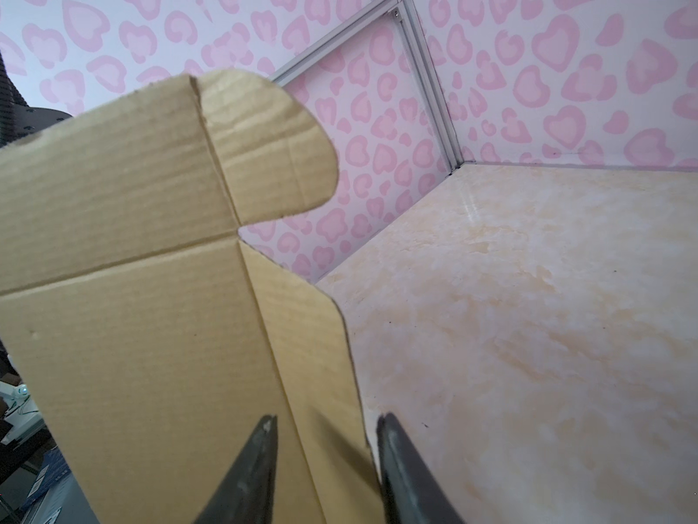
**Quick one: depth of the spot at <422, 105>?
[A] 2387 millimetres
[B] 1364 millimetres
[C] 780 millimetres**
[C]

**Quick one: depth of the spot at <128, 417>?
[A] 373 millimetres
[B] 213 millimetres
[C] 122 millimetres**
[C]

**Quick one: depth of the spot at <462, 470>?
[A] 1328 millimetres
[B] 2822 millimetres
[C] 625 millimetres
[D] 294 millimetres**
[D]

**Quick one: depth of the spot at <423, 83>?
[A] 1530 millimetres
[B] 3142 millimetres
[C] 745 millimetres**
[C]

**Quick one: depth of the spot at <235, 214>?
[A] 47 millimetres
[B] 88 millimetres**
[B]

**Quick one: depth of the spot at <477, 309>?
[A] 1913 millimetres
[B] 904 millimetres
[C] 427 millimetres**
[C]

